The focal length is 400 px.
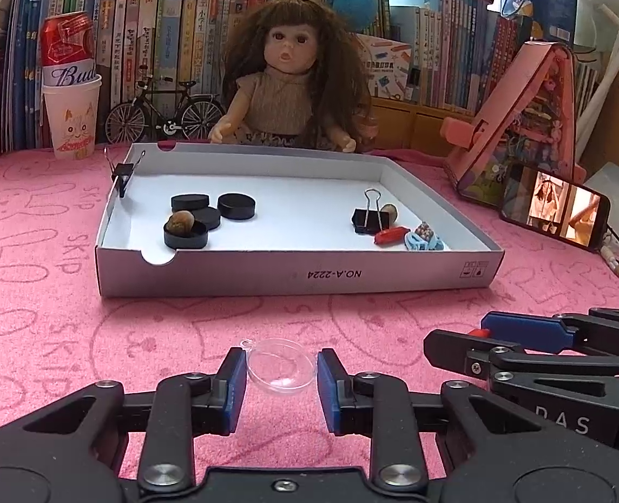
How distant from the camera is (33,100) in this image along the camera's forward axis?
0.419 metres

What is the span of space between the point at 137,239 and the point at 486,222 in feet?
1.308

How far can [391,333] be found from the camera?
0.251 m

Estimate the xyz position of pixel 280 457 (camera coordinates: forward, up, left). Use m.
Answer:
(0.161, -0.090, 0.012)

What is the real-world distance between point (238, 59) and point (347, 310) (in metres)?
0.373

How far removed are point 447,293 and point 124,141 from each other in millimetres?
452

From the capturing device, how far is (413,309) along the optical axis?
0.920ft

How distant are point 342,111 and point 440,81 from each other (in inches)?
10.94

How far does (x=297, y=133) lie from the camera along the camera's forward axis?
0.508 m

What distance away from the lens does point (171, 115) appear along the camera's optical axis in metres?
0.531

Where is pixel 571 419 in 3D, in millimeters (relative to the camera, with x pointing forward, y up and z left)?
(101, -52, -85)

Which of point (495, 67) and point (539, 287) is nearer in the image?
point (539, 287)

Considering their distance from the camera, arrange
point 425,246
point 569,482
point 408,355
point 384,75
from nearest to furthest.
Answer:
point 569,482 → point 408,355 → point 425,246 → point 384,75

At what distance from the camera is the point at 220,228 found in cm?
32.8

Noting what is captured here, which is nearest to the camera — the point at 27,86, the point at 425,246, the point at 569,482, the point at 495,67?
the point at 569,482

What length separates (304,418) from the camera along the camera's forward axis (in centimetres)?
18.2

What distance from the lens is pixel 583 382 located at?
0.109 metres

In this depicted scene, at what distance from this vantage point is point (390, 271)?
11.03 inches

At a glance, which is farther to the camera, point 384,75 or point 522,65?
point 384,75

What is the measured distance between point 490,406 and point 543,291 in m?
0.312

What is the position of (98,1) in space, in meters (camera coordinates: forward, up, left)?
(0.413, 0.342, 0.278)

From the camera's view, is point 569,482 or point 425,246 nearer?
point 569,482

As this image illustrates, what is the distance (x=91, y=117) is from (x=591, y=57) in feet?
3.312
